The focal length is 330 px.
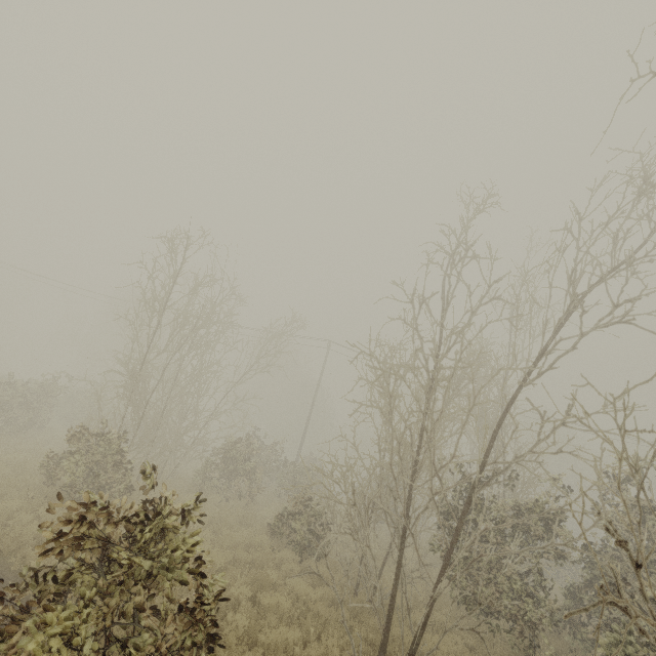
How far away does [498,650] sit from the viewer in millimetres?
8703

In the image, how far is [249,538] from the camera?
10.9m

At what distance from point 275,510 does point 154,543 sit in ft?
44.5

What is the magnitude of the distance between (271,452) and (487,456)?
1817 cm

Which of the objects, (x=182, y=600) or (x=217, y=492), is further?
(x=217, y=492)

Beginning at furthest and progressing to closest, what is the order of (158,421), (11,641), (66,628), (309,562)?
(158,421)
(309,562)
(11,641)
(66,628)

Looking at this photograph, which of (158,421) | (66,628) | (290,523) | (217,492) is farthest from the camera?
(217,492)

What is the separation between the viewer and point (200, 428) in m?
14.7

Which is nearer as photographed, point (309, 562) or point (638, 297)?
point (638, 297)

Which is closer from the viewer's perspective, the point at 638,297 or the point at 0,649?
the point at 0,649

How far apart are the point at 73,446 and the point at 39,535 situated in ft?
10.0

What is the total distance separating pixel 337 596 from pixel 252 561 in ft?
16.2

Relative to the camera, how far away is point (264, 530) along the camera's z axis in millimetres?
12492

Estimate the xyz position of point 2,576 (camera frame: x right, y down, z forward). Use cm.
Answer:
(-627, 479, 632)

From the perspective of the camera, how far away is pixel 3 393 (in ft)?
51.7

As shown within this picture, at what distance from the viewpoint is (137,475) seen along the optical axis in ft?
50.1

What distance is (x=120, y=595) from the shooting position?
11.0ft

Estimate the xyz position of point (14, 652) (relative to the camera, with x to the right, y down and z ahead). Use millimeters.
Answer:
(-3164, 3278, 3314)

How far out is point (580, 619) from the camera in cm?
1011

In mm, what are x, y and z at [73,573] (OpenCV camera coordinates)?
(-2730, 2631, 3516)
